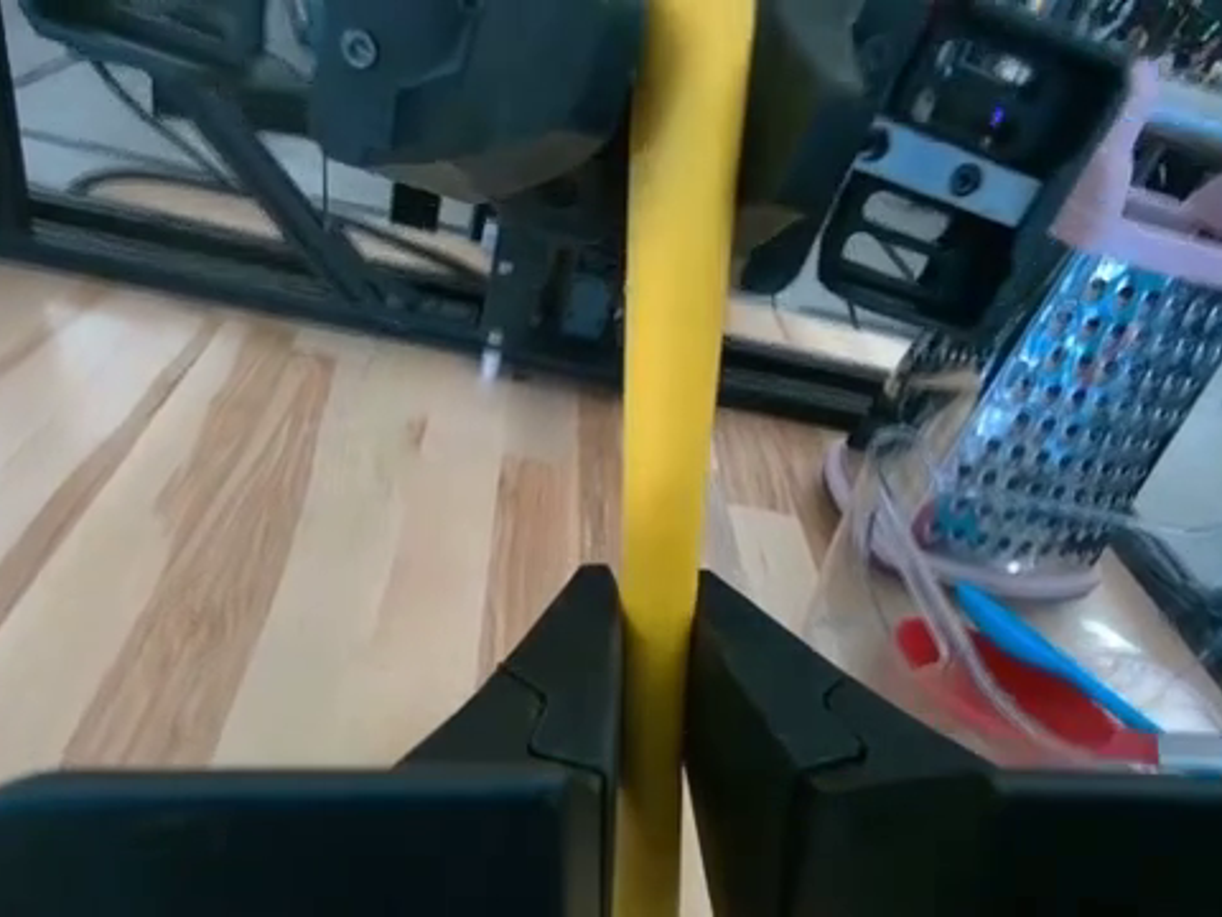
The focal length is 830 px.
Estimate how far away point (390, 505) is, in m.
0.406
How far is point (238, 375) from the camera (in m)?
0.462
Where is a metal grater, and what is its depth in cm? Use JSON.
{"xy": [1103, 373], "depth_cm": 38.7}
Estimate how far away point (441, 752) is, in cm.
5.9
